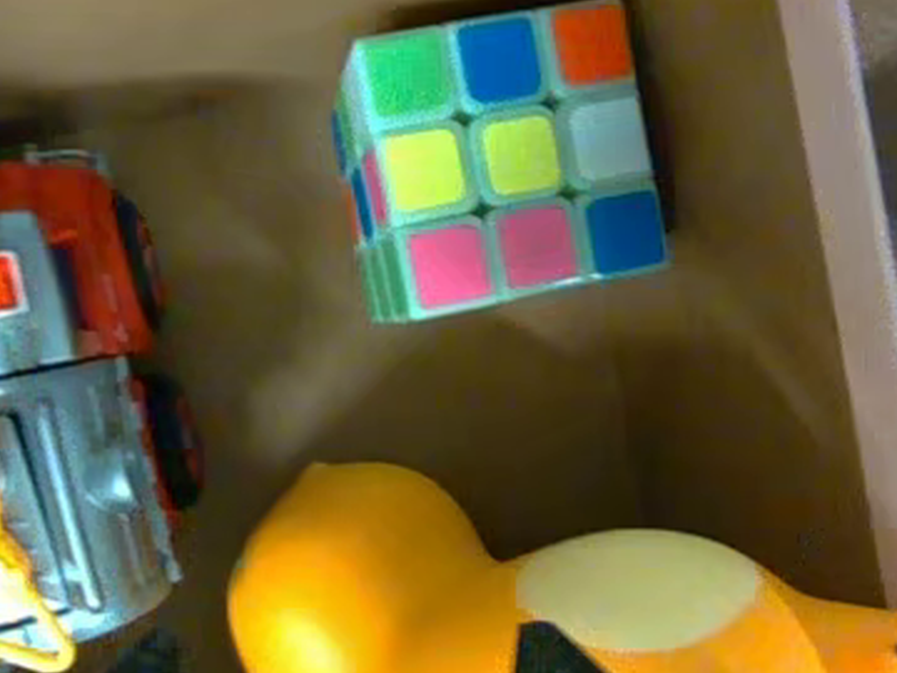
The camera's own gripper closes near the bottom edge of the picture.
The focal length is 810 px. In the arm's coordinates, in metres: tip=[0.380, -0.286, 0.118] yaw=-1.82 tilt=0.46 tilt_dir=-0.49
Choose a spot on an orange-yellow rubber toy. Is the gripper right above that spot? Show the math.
Orange-yellow rubber toy: pixel (404, 629)
Spot straight below the gripper: (312, 536)
Error right in the picture: about 0.017 m
Error up in the picture: about -0.015 m
Picture right, in the arm's axes = (cos(yaw), sin(yaw)) = (cos(-1.82), sin(-1.82)) = (-0.247, -0.969)
Picture up, in the arm's axes = (-sin(yaw), cos(yaw)) = (0.969, -0.247)
Move = error right * picture right + error up * picture up = 0.017 * (-0.247, -0.969) + (-0.015) * (0.969, -0.247) = (-0.019, -0.013) m
Goal = tip + move = (0.380, -0.286) + (-0.019, -0.013) = (0.361, -0.299) m
Length of the move = sqrt((-0.019)^2 + (-0.013)^2) = 0.023 m
Lined up (within 0.02 m)? 0.023 >= 0.02, so no
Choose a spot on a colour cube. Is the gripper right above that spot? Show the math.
Colour cube: pixel (502, 155)
Spot straight below the gripper: (312, 536)
Error right in the picture: about 0.037 m
Error up in the picture: about 0.078 m
Picture right, in the arm's axes = (cos(yaw), sin(yaw)) = (cos(-1.82), sin(-1.82)) = (-0.247, -0.969)
Picture up, in the arm's axes = (-sin(yaw), cos(yaw)) = (0.969, -0.247)
Move = error right * picture right + error up * picture up = 0.037 * (-0.247, -0.969) + 0.078 * (0.969, -0.247) = (0.066, -0.055) m
Goal = tip + move = (0.380, -0.286) + (0.066, -0.055) = (0.446, -0.341) m
Length of the move = sqrt(0.066^2 + (-0.055)^2) = 0.086 m
Lined up (within 0.02 m)? 0.086 >= 0.02, so no
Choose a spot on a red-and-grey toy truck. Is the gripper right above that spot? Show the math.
Red-and-grey toy truck: pixel (8, 405)
Spot straight below the gripper: (312, 536)
Error right in the picture: about -0.055 m
Error up in the picture: about 0.028 m
Picture right, in the arm's axes = (cos(yaw), sin(yaw)) = (cos(-1.82), sin(-1.82)) = (-0.247, -0.969)
Picture up, in the arm's axes = (-sin(yaw), cos(yaw)) = (0.969, -0.247)
Move = error right * picture right + error up * picture up = -0.055 * (-0.247, -0.969) + 0.028 * (0.969, -0.247) = (0.041, 0.046) m
Goal = tip + move = (0.380, -0.286) + (0.041, 0.046) = (0.421, -0.240) m
Length of the move = sqrt(0.041^2 + 0.046^2) = 0.062 m
Lined up (within 0.02 m)? 0.062 >= 0.02, so no
